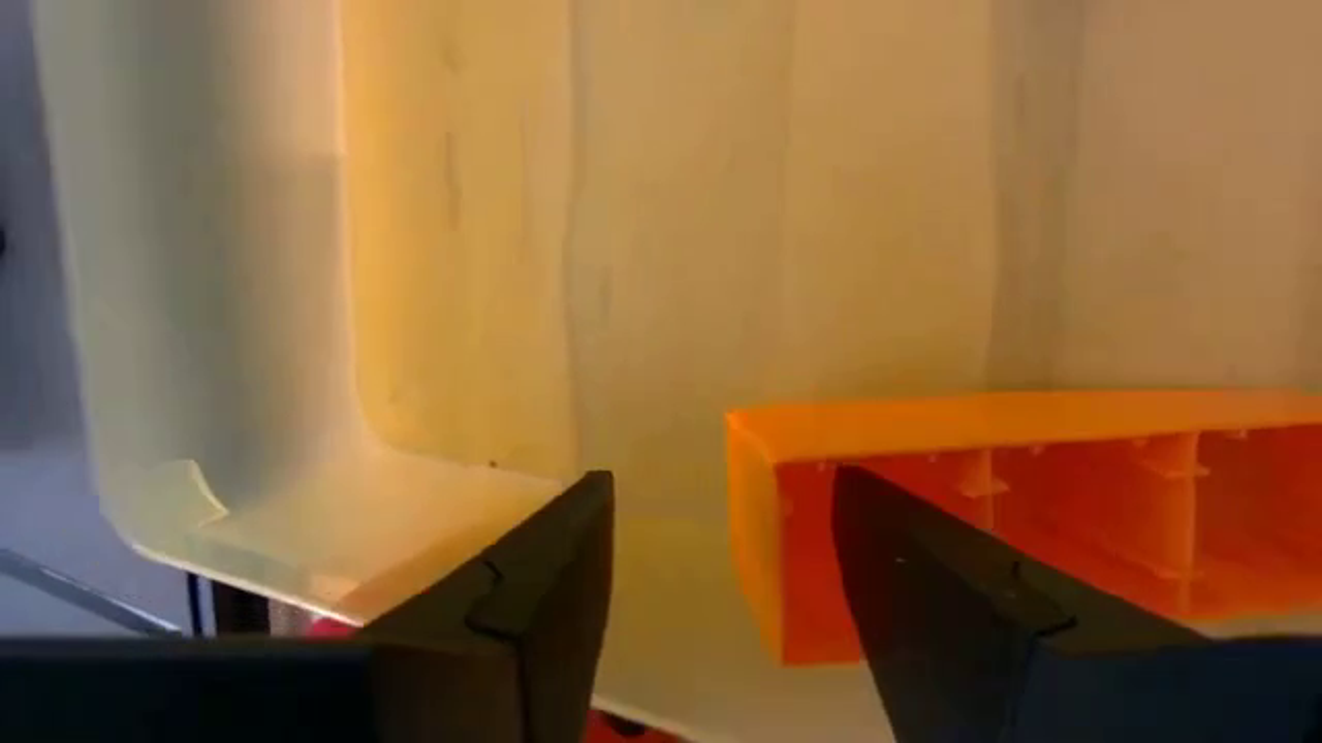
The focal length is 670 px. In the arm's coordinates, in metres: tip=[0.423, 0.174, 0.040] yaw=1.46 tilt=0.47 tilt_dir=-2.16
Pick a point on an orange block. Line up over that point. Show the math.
Orange block: at (1033, 514)
Spot straight below the gripper: (733, 490)
Offset right in the picture ≈ 0.045 m
Offset up in the picture ≈ -0.001 m
Picture right, in the arm's axes = (cos(yaw), sin(yaw)) = (cos(1.46), sin(1.46)) = (0.111, 0.994)
Picture up, in the arm's axes = (-sin(yaw), cos(yaw)) = (-0.994, 0.111)
Move = offset right × picture right + offset up × picture up = 0.045 × (0.111, 0.994) + (-0.001) × (-0.994, 0.111) = (0.006, 0.045) m
New position = tip + move = (0.423, 0.174) + (0.006, 0.045) = (0.429, 0.219) m
Length of the move = √(0.006² + 0.045²) = 0.045 m
Lined up before moving (within 0.02 m)? 0.045 ≥ 0.02, so no
